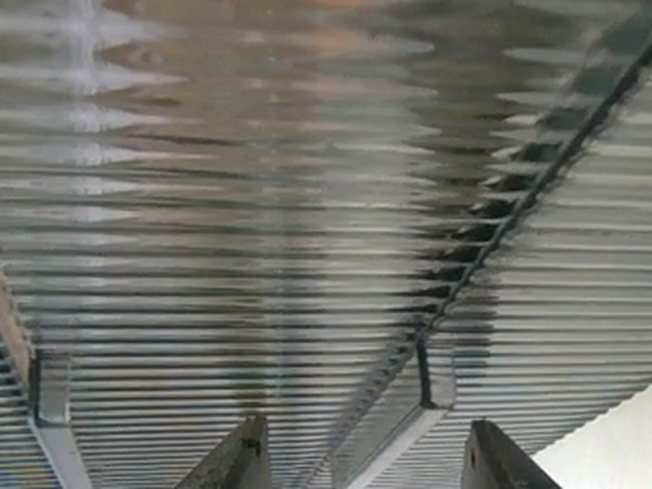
The camera's distance to the point at (228, 84) comes out to 72 mm.
Of the box located at (321, 151) and the point at (648, 230), the one in front from the camera's view is the box located at (321, 151).
The camera's distance to the point at (490, 136) comes out to 82 mm.
